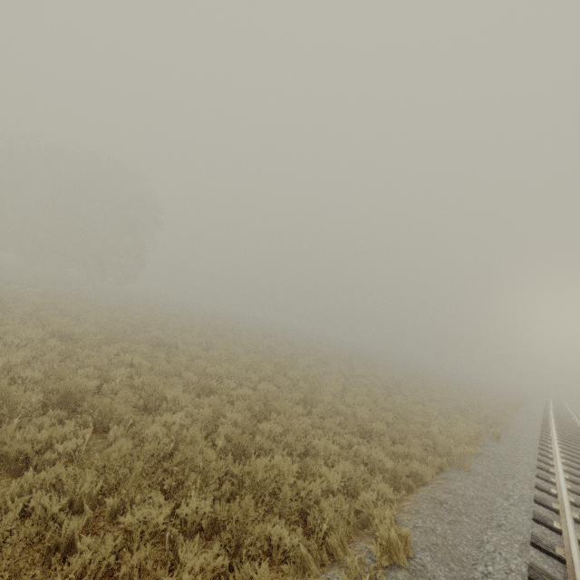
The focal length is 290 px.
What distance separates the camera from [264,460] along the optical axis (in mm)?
5086

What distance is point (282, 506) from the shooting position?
453 cm

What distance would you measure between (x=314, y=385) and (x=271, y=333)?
22086 mm

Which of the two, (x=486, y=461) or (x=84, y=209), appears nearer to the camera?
(x=486, y=461)

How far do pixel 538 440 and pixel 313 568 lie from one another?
13820mm

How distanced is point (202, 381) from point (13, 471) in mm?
4684

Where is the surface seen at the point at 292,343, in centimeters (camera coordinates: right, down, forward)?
(21, 500, 2691)

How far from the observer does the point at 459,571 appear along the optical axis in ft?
12.3

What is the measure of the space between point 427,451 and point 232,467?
7.01 metres

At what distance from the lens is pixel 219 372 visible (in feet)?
34.5

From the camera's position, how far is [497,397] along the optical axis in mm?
27859

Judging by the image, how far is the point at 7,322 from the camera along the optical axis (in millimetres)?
9625

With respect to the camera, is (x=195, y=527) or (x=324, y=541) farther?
(x=324, y=541)

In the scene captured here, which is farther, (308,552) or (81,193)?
(81,193)

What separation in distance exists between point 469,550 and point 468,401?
765 inches

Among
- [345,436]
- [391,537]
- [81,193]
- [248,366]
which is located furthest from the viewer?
[81,193]

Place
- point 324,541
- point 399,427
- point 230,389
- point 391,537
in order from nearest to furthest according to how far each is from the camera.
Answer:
point 391,537 → point 324,541 → point 230,389 → point 399,427

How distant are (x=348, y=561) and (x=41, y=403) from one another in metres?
5.97
